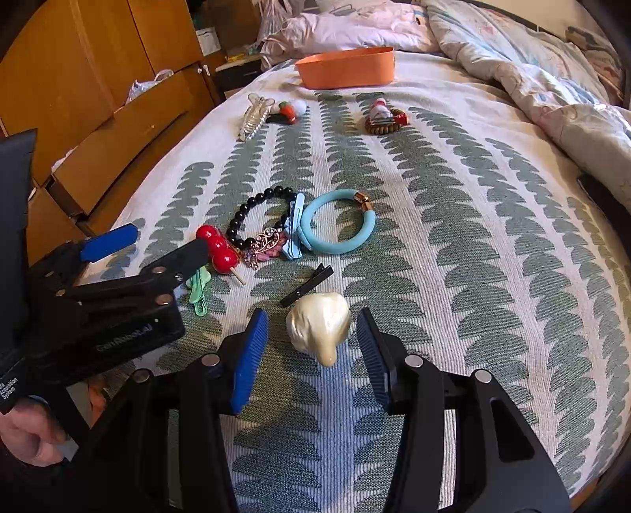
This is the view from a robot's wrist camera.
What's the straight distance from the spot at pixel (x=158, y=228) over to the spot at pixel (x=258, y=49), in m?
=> Approx. 1.384 m.
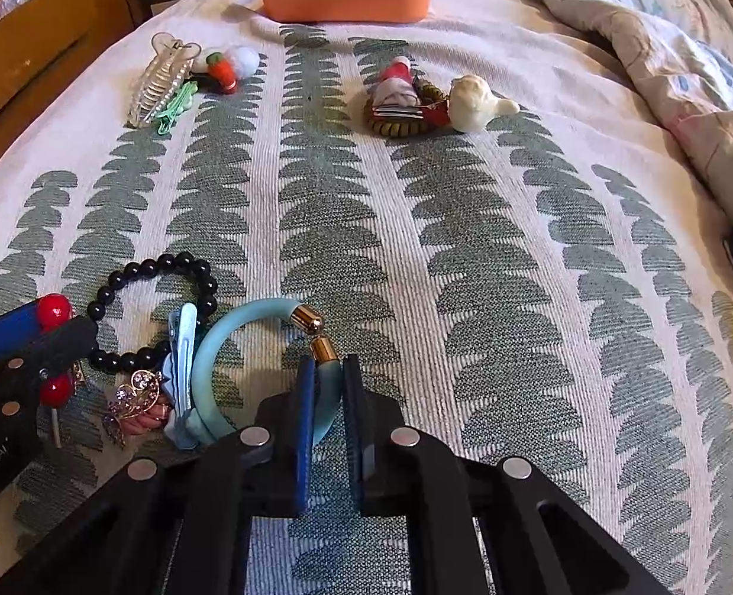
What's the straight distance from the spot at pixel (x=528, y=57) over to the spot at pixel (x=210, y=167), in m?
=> Approx. 0.323 m.
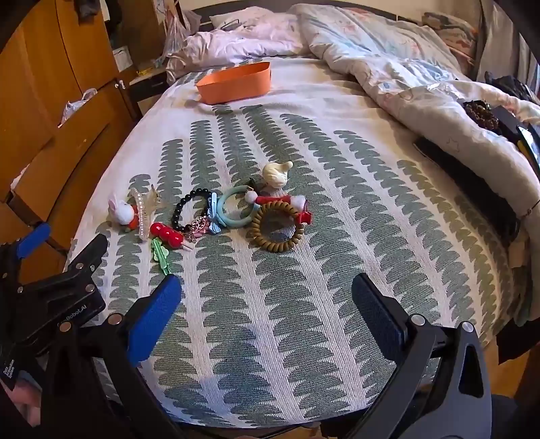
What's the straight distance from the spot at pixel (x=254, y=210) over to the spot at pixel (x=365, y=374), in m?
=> Approx. 0.218 m.
